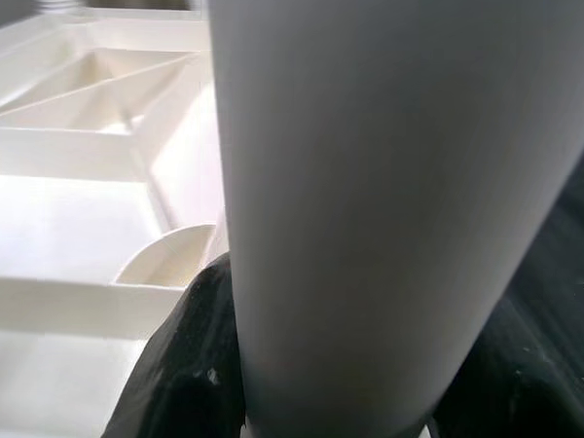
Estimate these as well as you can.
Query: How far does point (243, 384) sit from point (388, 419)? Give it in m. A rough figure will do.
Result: 0.02 m.
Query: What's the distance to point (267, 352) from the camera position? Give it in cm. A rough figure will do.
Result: 6 cm.
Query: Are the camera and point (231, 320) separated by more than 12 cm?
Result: No.
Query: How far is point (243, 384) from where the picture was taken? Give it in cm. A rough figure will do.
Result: 6 cm.
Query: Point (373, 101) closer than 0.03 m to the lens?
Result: No.
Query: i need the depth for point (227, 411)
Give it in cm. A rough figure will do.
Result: 6 cm.
